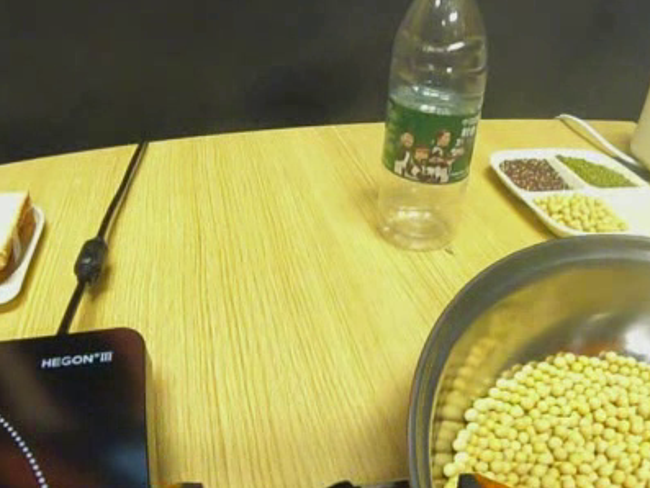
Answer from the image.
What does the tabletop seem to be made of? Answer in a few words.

light-colored wood

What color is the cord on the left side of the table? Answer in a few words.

black

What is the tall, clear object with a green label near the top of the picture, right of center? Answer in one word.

bottle

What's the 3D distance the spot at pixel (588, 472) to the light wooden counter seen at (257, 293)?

21.3 centimetres

